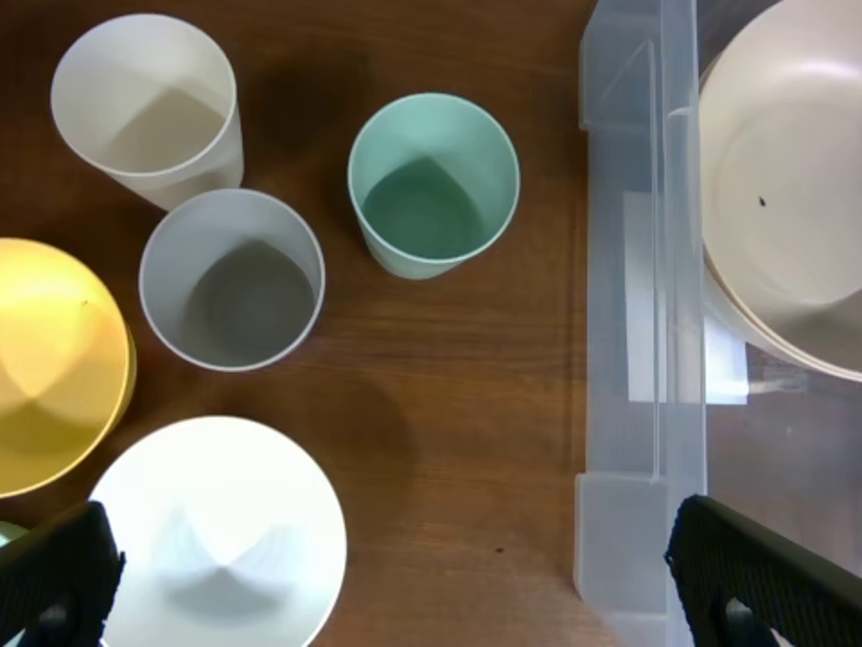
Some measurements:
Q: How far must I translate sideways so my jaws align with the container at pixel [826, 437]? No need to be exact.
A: 25 centimetres right
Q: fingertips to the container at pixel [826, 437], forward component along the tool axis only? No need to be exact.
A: Roughly 21 centimetres
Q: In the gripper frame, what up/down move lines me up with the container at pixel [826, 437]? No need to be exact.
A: 14 centimetres down
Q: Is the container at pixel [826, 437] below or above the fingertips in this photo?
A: Above
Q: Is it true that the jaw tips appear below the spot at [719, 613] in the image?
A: No
